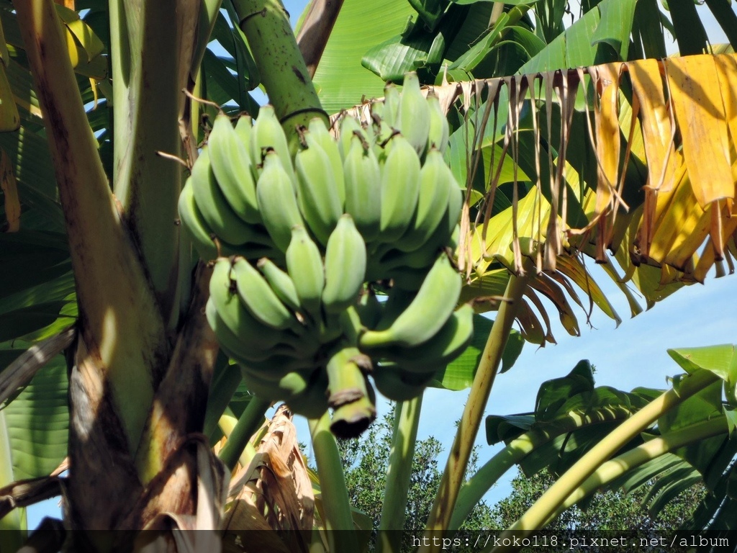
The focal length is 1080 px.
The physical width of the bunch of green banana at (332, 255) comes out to 0.39 metres.
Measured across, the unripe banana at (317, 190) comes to 0.05 metres.
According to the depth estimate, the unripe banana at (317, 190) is 1.32 metres from the camera.
